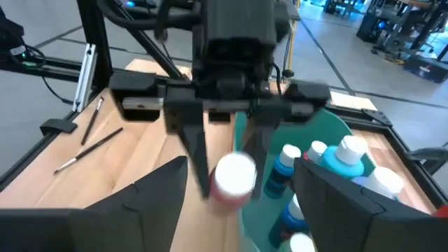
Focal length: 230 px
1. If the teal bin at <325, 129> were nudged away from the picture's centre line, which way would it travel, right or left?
right
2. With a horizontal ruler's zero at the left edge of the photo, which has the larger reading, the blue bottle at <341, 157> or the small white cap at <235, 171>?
the blue bottle
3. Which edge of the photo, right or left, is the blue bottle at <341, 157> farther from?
left
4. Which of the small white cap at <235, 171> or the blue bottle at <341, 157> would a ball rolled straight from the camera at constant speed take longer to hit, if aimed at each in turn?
the blue bottle
